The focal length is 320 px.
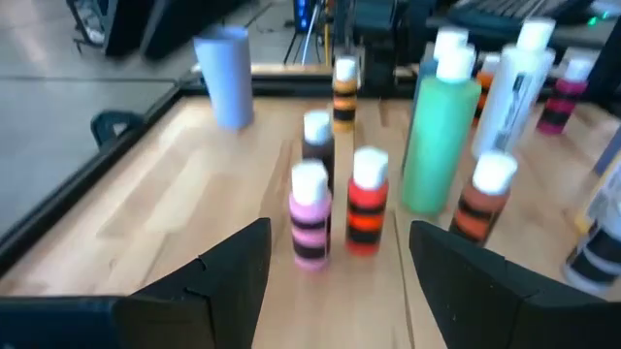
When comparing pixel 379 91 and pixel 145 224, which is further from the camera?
pixel 379 91

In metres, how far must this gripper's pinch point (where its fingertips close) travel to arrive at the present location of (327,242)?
0.162

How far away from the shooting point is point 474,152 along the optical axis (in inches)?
16.02

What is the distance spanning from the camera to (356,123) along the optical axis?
0.491m

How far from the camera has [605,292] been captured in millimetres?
257

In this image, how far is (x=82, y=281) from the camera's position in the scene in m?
0.276

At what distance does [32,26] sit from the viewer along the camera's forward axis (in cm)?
408.8

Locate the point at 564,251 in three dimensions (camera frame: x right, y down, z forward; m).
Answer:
(0.235, 0.070, 0.291)

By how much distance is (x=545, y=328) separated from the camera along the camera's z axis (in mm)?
52

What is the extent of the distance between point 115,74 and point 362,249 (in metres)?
3.469

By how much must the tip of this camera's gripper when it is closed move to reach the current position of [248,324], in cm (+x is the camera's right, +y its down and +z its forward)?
(-2.7, 2.0, -2.6)

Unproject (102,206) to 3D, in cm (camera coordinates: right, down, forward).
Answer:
(-23.9, 3.4, 35.3)

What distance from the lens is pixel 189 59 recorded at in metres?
3.270

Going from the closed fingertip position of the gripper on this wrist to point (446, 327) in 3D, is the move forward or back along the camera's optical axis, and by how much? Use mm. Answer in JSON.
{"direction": "back", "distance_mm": 26}

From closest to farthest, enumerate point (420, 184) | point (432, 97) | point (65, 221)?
point (432, 97), point (420, 184), point (65, 221)

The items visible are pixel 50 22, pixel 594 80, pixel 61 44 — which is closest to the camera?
pixel 594 80

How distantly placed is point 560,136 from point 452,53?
32.2cm

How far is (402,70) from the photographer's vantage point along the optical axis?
0.612 m

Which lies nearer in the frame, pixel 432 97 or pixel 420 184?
pixel 432 97

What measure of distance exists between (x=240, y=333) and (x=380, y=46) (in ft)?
1.674

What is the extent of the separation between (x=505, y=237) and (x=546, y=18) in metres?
0.612

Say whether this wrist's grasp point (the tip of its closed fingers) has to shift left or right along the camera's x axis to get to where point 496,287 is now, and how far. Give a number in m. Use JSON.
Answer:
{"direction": "right", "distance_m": 0.028}

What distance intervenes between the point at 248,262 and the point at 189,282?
0.062 feet

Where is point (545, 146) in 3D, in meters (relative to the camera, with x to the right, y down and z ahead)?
(0.321, -0.042, 0.429)

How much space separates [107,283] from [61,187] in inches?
6.04

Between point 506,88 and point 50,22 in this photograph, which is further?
point 50,22

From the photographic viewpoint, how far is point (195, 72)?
62.4 centimetres
